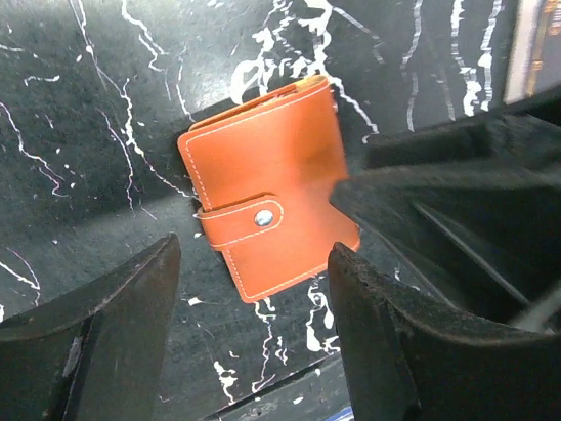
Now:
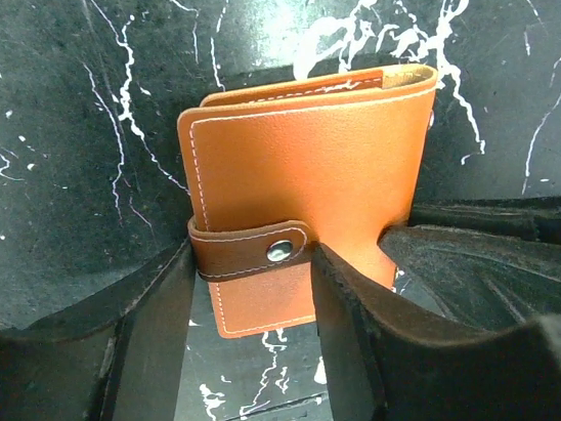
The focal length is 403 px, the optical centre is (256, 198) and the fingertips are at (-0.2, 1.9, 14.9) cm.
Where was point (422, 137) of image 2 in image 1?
[334, 118]
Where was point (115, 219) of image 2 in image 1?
[131, 217]
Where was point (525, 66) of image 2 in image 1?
[382, 70]
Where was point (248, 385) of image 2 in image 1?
[253, 359]
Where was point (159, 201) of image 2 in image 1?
[159, 199]
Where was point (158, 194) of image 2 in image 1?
[157, 193]
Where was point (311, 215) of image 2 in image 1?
[279, 188]
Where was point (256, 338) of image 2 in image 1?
[252, 309]
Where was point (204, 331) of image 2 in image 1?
[208, 307]
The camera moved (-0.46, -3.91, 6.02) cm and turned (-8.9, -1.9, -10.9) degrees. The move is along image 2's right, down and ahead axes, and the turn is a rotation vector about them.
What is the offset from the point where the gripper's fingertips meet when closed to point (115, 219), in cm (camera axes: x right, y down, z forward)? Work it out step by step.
In image 1: (131, 217)
Lens distortion: small
Without the rotation = (131, 217) rotated by (8.9, 1.9, 10.9) degrees = (149, 132)
Shift in y = 132 − 219 = -87 px
Pixels from centre = 132 − 198 = -66 px
Depth = (focal length × move down − pixels from centre × move ahead) ÷ shift = (403 × (-3.91) − (-66) × 6.02) ÷ (-87) = (-1575.73 − (-397.32)) ÷ (-87) = -1178.41 ÷ (-87) = 13.5 cm
Right of the camera = (x − centre x) × depth ÷ focal length = (115 − 256) × 13.5 ÷ 403 = -4.7 cm
Down from the camera = (y − centre y) × depth ÷ focal length = (219 − 198) × 13.5 ÷ 403 = 0.7 cm
From the fingertips = (right, down, depth) − fingertips = (-4.7, 0.7, 13.5) − (-0.2, 1.9, 14.9) = (-4.5, -1.2, -1.4) cm
If I closed now, would that point be between the fingertips? maybe
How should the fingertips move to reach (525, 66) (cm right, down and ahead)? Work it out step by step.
In image 1: (382, 70)
Lens distortion: small
Without the rotation = (382, 70) rotated by (8.9, 1.9, 10.9) degrees = (435, 25)
Shift in x = 435 − 525 = -90 px
Pixels from centre = 435 − 256 = 179 px
Depth = (focal length × move right − pixels from centre × move ahead) ÷ shift = (403 × (-0.46) − 179 × 6.02) ÷ (-90) = (-185.38 − 1077.58) ÷ (-90) = -1262.96 ÷ (-90) = 14.0 cm
Right of the camera ≈ 9.5 cm
Down from the camera ≈ -4.7 cm
From the fingertips = (right, down, depth) − fingertips = (9.5, -4.7, 14.0) − (-0.2, 1.9, 14.9) = (9.7, -6.6, -0.9) cm
If I closed now, would that point be between the fingertips? no
